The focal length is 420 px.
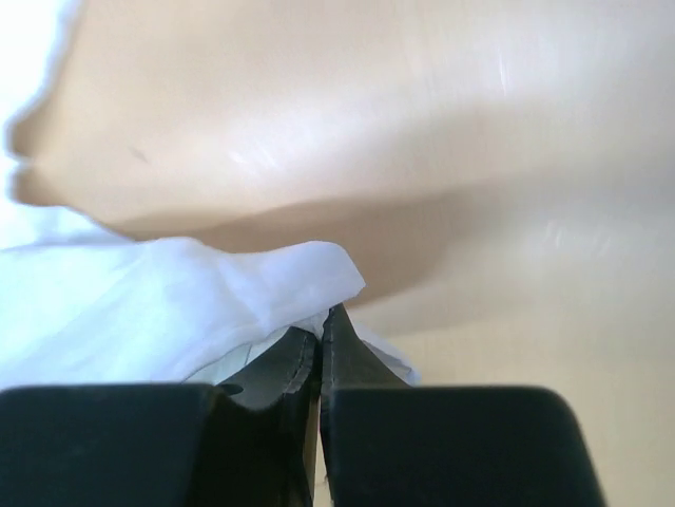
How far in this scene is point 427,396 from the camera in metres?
0.033

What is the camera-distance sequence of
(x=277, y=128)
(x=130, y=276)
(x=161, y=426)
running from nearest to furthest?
(x=161, y=426)
(x=277, y=128)
(x=130, y=276)

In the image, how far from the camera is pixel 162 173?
0.237 metres

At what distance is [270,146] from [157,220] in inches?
3.51

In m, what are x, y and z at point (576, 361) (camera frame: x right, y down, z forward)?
(0.115, 0.051, 0.201)

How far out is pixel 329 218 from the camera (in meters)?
0.214

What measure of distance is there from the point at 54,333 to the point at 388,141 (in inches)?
9.55

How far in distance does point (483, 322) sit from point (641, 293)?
0.069 metres

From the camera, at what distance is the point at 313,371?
3.51 inches

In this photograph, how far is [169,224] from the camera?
9.68 inches

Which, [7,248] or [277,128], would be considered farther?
[7,248]

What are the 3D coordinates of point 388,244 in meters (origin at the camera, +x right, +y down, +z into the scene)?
(0.025, -0.006, 0.210)

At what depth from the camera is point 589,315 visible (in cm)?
19.1

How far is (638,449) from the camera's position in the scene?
0.678ft

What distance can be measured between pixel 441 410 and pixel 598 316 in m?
0.193

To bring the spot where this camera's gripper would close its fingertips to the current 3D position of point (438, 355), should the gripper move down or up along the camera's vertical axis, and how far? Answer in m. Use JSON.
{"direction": "down", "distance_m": 0.034}

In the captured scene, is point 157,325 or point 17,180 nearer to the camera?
point 157,325

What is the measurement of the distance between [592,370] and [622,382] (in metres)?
0.015

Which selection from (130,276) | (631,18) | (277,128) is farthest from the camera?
(130,276)

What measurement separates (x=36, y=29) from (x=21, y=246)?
134 millimetres

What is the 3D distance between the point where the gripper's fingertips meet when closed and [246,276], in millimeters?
74

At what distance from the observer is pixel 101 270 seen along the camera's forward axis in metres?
0.253

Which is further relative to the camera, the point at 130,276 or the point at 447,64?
the point at 130,276

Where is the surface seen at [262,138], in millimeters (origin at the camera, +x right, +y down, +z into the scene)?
(-39, -60, 211)

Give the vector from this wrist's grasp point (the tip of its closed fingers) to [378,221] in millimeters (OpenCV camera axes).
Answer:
(24, -37, 58)

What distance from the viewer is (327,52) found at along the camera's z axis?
0.615 ft

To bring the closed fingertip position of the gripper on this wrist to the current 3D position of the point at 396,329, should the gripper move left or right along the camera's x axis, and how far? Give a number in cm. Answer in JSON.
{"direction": "right", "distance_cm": 3.6}
